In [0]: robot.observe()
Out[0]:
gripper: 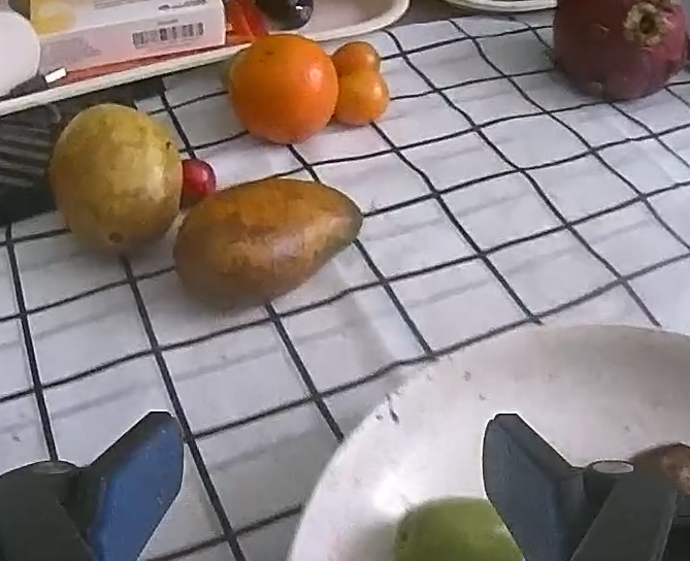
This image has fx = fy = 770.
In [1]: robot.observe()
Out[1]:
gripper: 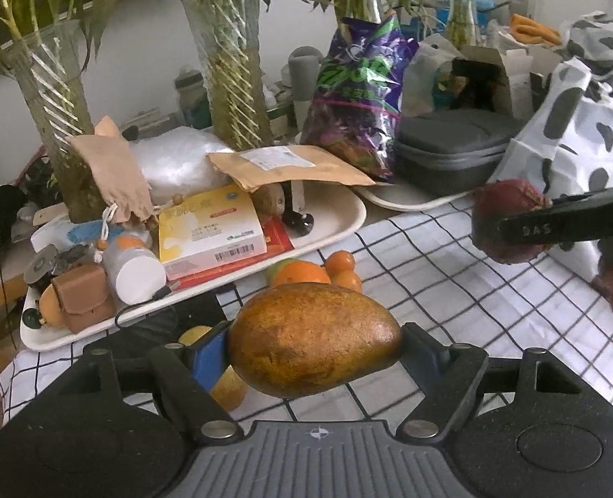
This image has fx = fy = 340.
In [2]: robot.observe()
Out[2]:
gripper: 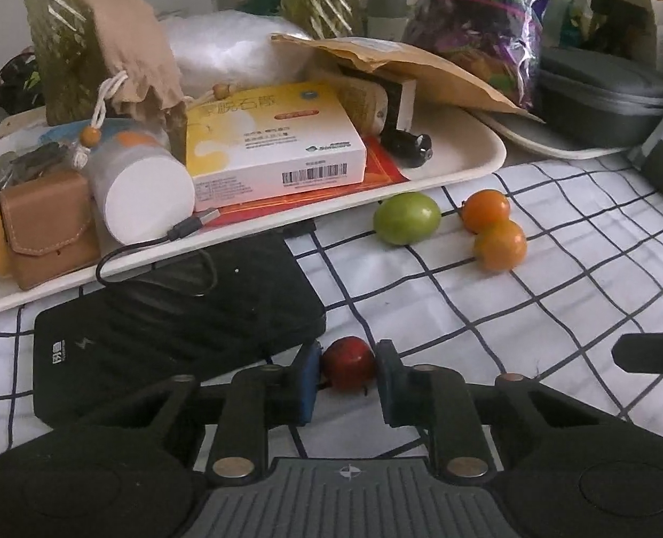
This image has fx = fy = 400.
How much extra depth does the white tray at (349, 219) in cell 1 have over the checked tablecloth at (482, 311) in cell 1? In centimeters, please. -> 10.7 centimetres
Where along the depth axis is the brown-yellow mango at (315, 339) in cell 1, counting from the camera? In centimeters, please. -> 12.1 centimetres
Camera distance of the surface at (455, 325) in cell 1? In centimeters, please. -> 26.7 centimetres
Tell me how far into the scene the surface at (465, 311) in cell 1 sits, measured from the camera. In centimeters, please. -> 27.6 centimetres
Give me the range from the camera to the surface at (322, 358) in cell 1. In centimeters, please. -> 11.9 centimetres
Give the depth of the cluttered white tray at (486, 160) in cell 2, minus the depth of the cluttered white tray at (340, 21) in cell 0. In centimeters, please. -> -18.9 centimetres
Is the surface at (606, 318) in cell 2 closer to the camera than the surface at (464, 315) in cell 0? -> Yes
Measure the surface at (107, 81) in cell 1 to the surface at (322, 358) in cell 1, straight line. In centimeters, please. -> 92.6 centimetres
